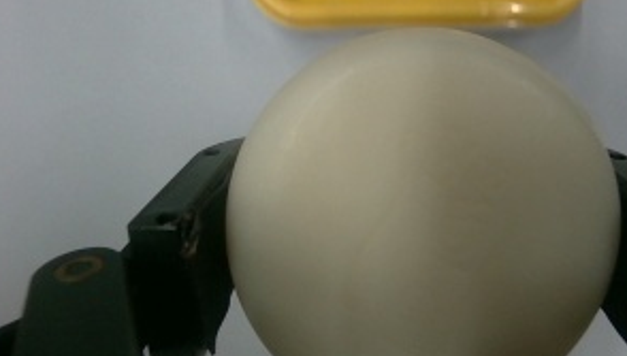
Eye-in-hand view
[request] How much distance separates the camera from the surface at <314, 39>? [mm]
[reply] 201 millimeters
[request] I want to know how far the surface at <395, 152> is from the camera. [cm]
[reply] 6.4 centimeters
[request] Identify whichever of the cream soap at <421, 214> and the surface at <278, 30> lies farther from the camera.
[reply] the surface at <278, 30>
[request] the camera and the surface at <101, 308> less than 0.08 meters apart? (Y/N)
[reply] Y
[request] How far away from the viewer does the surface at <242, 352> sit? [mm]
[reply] 228 millimeters
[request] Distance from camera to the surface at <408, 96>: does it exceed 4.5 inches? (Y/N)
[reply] N
